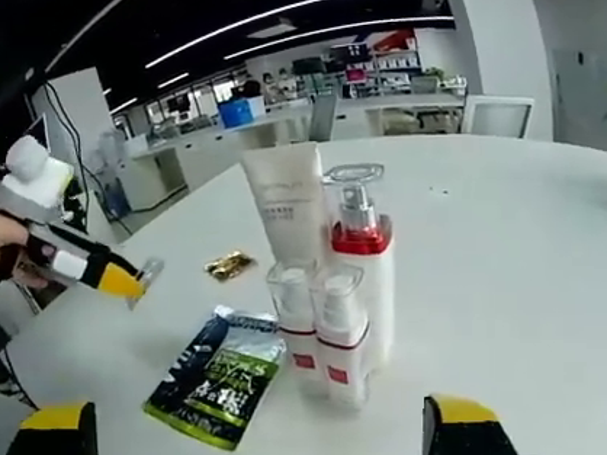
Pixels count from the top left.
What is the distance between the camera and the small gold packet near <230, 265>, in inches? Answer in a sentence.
The small gold packet near <230, 265> lies at roughly 18.2 inches from the camera.
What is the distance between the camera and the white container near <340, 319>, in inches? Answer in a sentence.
The white container near <340, 319> lies at roughly 6.5 inches from the camera.
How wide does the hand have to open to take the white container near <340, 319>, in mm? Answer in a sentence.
In reality, the white container near <340, 319> is 31 millimetres wide.
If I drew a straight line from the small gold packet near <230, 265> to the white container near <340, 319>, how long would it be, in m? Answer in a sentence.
The small gold packet near <230, 265> and the white container near <340, 319> sit about 0.313 metres from each other.
